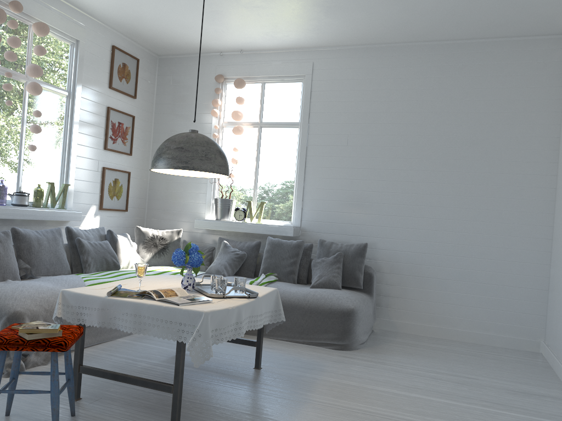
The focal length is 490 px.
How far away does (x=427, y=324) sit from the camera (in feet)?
19.9

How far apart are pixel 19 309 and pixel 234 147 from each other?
13.2ft

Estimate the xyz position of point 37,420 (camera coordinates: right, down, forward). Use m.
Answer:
(-1.44, 1.19, 2.88)

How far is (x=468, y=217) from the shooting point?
5934mm

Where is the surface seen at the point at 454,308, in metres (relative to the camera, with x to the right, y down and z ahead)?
(2.12, 1.09, 5.96)

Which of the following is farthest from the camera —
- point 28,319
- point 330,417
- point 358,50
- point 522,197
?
point 358,50

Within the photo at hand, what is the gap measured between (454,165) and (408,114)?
868 millimetres

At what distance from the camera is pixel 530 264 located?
5686 mm

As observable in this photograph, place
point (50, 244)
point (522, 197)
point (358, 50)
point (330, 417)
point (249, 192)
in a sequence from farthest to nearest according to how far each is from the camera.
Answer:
point (249, 192) > point (358, 50) > point (522, 197) > point (50, 244) > point (330, 417)

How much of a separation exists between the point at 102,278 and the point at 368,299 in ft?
9.87

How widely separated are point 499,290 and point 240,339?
11.0 feet

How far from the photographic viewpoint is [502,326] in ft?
18.9

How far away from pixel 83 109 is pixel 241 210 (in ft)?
7.85

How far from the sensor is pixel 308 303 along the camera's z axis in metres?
5.19

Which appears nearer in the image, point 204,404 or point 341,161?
point 204,404

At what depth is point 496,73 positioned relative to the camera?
5.87 metres

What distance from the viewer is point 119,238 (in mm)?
6007

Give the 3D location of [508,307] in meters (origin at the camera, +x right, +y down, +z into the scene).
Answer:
(2.69, 1.04, 5.76)

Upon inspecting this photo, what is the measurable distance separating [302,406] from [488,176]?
386 centimetres

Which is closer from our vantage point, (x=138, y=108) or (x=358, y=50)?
(x=358, y=50)

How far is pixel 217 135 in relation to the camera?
705cm

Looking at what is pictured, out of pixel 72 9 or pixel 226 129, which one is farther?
pixel 226 129

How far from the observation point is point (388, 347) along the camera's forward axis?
17.3 feet
